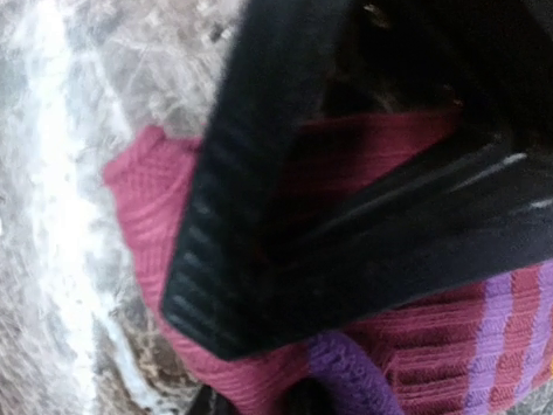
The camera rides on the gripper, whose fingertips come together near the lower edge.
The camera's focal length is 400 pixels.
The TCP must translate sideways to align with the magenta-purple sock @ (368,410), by 0.9 inches right.
